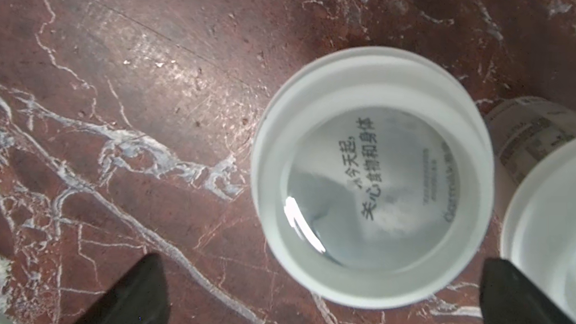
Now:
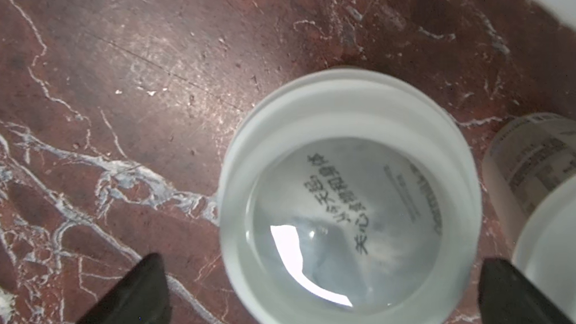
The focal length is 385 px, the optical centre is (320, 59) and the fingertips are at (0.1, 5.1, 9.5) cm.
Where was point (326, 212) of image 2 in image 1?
[343, 170]
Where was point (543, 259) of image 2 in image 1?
[531, 223]
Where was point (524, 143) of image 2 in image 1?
[514, 122]
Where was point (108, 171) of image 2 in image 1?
[112, 140]
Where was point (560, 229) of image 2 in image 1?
[546, 194]
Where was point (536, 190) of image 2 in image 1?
[525, 162]
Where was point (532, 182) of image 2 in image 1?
[521, 155]
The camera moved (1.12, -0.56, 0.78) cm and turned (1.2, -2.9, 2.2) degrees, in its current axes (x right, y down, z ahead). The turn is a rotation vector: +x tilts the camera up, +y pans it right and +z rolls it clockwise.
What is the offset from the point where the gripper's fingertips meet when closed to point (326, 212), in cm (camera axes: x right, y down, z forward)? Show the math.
Same point in image 1: (343, 170)
Lens distortion: small
Corrected for the turn = (343, 170) rotated by (-1.2, 2.9, -2.2) degrees = (367, 178)
Parallax in x = 367 - 326 = 41 px
Pixels from centre = 367 - 320 = 47 px
Depth = (focal length * move right - pixels from centre * move ahead) / parallax = (385 * 1.12 - 47 * 0.78) / 41 = (431.2 - 36.66) / 41 = 394.54 / 41 = 9.6 cm
Right of the camera ≈ 0.1 cm
Down from the camera ≈ 3.6 cm
Offset = (right, down, depth) - fingertips = (0.1, 3.6, 9.6) - (0.1, 5.1, 9.5) = (0.0, -1.5, 0.1) cm
Would closing now pinch that exact spot? maybe
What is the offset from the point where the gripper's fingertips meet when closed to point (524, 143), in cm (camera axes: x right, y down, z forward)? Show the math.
Same point in image 1: (514, 122)
Lens distortion: small
Corrected for the turn = (514, 122) rotated by (-1.2, 2.9, -2.2) degrees = (542, 124)
Parallax in y = 124 - 143 = -19 px
Pixels from centre = 124 - 59 = 65 px
Depth = (focal length * move down - pixels from centre * move ahead) / parallax = (385 * (-0.56) - 65 * 0.78) / (-19) = (-215.6 - 50.7) / (-19) = -266.3 / (-19) = 14.0 cm
Right of the camera ≈ 7.4 cm
Down from the camera ≈ 2.9 cm
Offset = (right, down, depth) - fingertips = (7.4, 2.9, 14.0) - (0.1, 5.1, 9.5) = (7.3, -2.2, 4.5) cm
Would closing now pinch that exact spot? no
